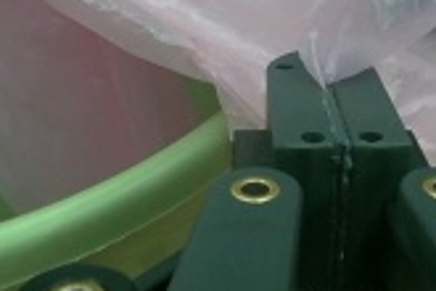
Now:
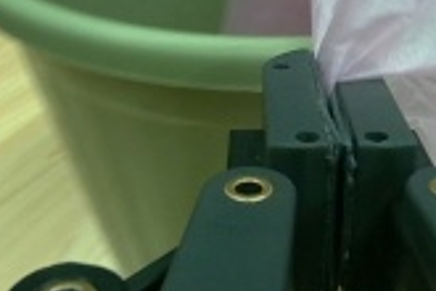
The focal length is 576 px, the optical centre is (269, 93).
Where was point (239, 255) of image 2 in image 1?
on the gripper
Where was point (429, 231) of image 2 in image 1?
on the gripper
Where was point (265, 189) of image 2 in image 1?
on the gripper
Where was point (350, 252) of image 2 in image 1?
on the gripper
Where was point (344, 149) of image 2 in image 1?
on the gripper
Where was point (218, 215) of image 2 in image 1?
on the gripper
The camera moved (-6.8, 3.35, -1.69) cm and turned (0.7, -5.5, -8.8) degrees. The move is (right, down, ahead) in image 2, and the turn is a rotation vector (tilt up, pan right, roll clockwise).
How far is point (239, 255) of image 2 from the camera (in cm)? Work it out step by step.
In image 1: it moves with the camera, so can't triangulate
Depth ≈ 6.2 cm
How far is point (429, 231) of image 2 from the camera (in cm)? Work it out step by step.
In image 1: it moves with the camera, so can't triangulate
Depth ≈ 6.7 cm
